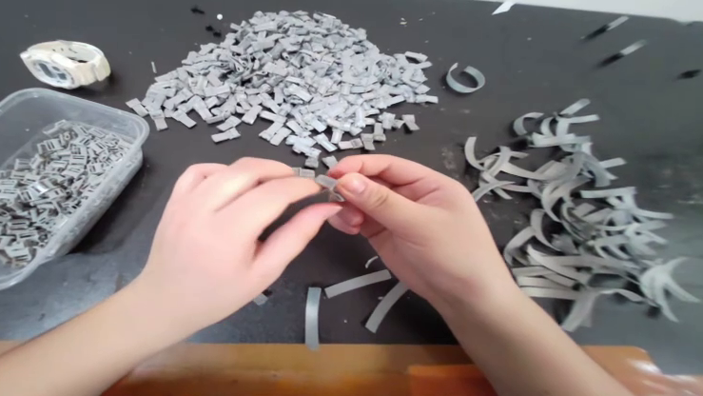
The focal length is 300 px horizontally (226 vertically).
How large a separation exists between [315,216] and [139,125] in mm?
164

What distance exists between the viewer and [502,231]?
0.329 meters

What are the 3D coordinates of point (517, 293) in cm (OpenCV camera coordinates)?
(8.2, 6.4, 18.9)

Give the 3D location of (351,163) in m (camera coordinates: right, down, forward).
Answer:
(-0.001, -0.026, 0.175)

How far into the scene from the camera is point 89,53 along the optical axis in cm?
22.6

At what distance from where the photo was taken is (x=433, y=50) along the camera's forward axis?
1.263 feet

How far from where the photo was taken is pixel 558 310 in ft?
1.054

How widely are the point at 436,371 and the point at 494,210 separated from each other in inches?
7.37

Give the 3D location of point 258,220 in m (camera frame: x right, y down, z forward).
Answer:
(-0.042, 0.014, 0.133)

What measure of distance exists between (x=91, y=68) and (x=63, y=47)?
0.063 meters

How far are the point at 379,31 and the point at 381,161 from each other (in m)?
0.318

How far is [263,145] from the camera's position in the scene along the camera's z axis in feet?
0.909

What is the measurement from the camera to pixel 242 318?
23.4 centimetres

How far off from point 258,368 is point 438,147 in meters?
0.305

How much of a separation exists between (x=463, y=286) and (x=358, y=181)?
0.087 metres

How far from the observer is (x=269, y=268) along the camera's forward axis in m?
0.147

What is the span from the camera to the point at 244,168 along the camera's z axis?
0.140 metres

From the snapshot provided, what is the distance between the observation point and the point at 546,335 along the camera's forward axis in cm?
19.9
